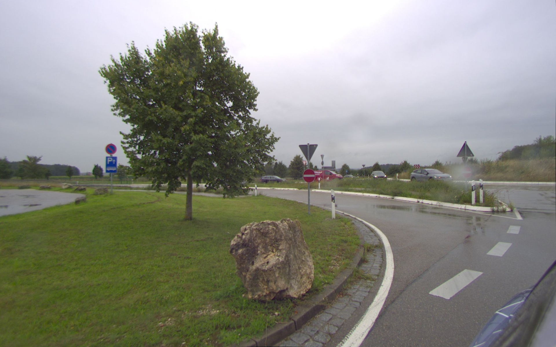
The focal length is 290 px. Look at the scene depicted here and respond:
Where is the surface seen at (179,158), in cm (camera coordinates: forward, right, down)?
(726, -239, -28)

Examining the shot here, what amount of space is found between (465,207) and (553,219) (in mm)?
3778

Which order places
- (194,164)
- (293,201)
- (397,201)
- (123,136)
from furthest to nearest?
1. (293,201)
2. (397,201)
3. (123,136)
4. (194,164)

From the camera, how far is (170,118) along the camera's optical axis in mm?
7189

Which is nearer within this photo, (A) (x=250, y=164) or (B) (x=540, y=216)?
(A) (x=250, y=164)

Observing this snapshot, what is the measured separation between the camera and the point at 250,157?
8.43 m

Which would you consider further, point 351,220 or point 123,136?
point 351,220

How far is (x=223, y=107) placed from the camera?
357 inches

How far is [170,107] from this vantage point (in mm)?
7557

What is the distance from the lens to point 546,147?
38149mm

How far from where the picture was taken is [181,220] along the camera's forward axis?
8874 mm

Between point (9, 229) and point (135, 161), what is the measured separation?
295 cm

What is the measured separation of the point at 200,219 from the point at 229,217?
5.05 ft

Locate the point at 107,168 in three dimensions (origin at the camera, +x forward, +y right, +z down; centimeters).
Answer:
(1599, -928, -10)

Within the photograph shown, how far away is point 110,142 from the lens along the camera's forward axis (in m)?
15.9

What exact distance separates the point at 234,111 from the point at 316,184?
25.1 metres

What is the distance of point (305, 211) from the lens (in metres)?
13.2

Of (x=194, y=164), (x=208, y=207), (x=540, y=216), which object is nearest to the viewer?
(x=194, y=164)

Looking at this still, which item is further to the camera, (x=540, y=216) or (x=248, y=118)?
(x=540, y=216)

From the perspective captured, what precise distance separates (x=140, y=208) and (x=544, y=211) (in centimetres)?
1562

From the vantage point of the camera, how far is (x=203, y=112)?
7632 mm

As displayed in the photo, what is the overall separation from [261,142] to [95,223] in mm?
5158

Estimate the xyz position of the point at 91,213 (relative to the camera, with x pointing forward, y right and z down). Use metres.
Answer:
(8.66, -5.51, 1.27)
